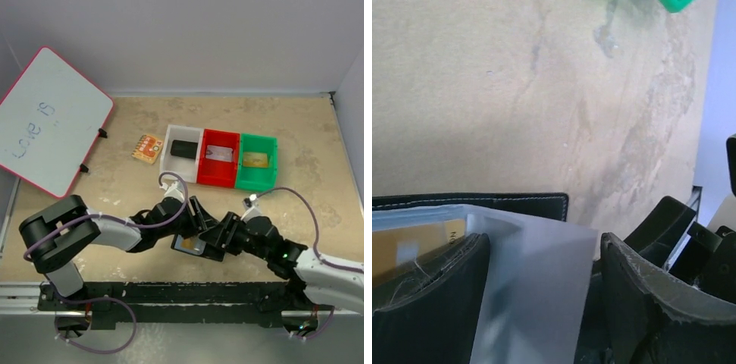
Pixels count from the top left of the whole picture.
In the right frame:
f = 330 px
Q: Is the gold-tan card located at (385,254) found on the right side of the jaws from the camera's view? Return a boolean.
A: false
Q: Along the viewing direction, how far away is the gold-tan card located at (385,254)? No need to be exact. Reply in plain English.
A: Maybe 12cm.
